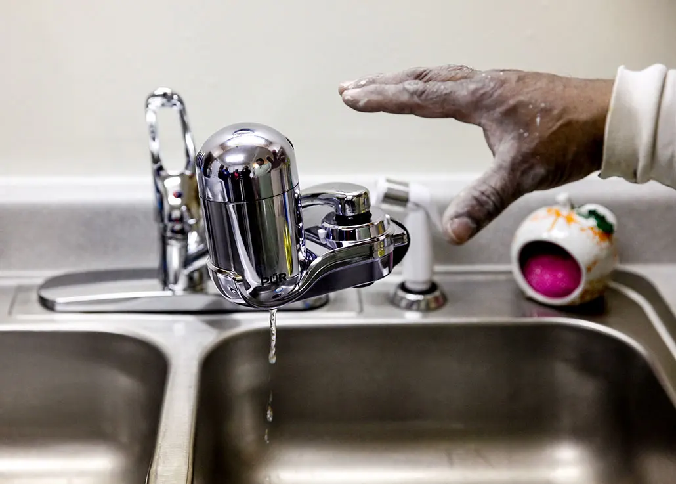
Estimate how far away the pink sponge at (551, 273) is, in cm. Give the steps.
Edges: (522, 274), (581, 274)
Real size ≈ 6.5 cm
Size in pixels = 581 − 522 = 59 px
Focal length ≈ 650 px
Depth = focal length × real size / size in pixels = 650 × 6.5 / 59 = 71.6 cm
